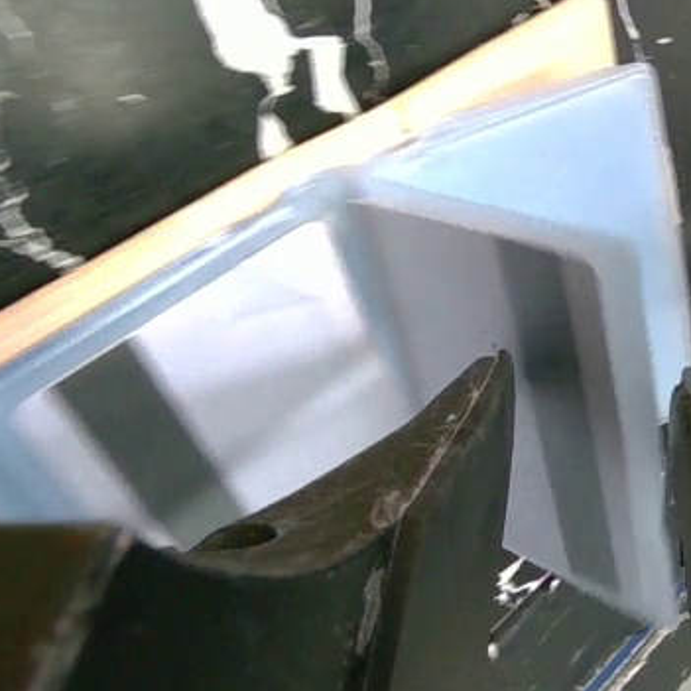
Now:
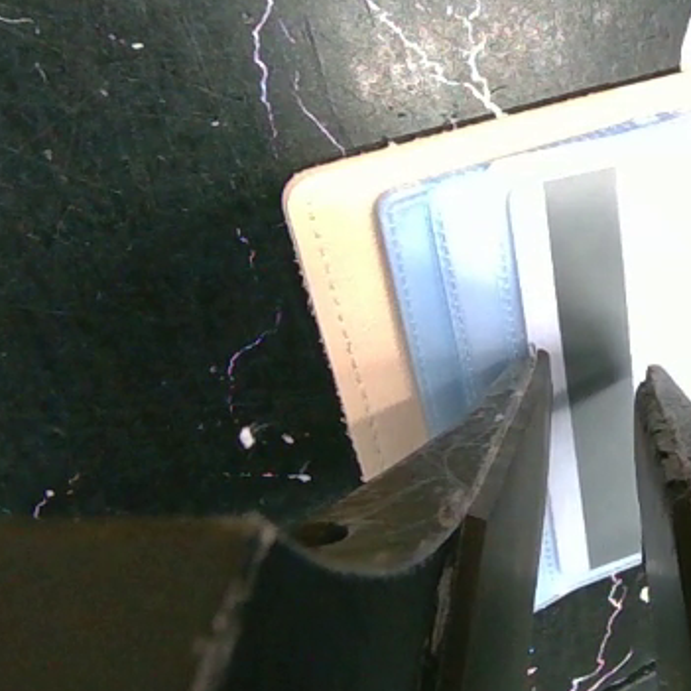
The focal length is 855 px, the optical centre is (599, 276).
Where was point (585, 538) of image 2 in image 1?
hidden
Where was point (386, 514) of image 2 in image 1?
on the gripper
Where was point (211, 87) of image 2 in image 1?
out of view
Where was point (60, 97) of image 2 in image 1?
out of view
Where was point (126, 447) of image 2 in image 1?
out of view
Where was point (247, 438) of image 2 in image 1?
out of view
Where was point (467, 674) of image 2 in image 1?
on the gripper
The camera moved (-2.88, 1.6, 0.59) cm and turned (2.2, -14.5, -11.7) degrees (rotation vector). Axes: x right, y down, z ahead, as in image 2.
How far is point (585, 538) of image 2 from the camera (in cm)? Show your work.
Same point in image 1: hidden, so can't triangulate
Depth by eye ≈ 17.1 cm
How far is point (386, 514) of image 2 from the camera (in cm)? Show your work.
Same point in image 1: it moves with the camera, so can't triangulate
Depth by eye ≈ 8.0 cm
